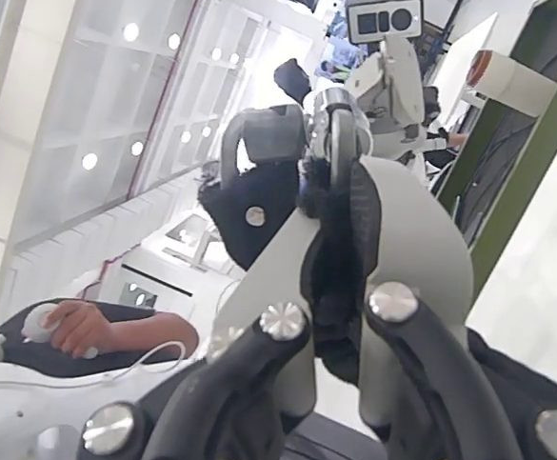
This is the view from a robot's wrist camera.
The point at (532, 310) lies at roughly 1.6 ft from the camera.
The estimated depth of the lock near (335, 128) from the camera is 0.4 ft.
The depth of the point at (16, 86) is 15.8 ft.
